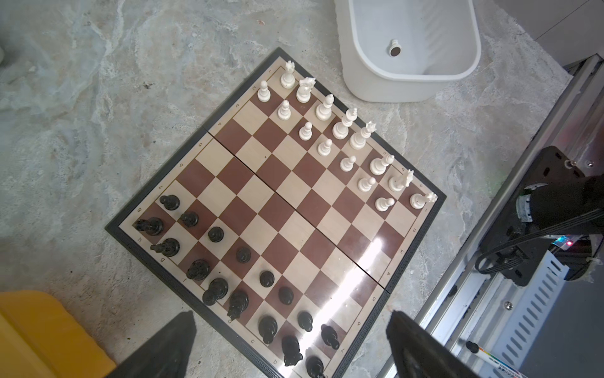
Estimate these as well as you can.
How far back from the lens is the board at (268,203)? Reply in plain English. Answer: Seen from the camera, the board at (268,203) lies at a depth of 24.6 centimetres.
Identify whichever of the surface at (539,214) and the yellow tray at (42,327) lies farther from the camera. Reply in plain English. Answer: Of the surface at (539,214) and the yellow tray at (42,327), the one sitting further away is the surface at (539,214).
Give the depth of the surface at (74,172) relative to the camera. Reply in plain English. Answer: From the viewpoint of this photo, the surface at (74,172) is 24.3 centimetres away.
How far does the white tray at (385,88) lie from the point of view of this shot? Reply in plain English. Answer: The estimated depth of the white tray at (385,88) from the camera is 25.8 centimetres.
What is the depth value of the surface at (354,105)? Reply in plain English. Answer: The depth of the surface at (354,105) is 29.9 centimetres.
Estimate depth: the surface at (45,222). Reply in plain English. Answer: The surface at (45,222) sits 23.1 centimetres from the camera.
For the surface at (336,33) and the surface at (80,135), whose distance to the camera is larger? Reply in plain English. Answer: Of the surface at (336,33) and the surface at (80,135), the one with the larger depth is the surface at (336,33).
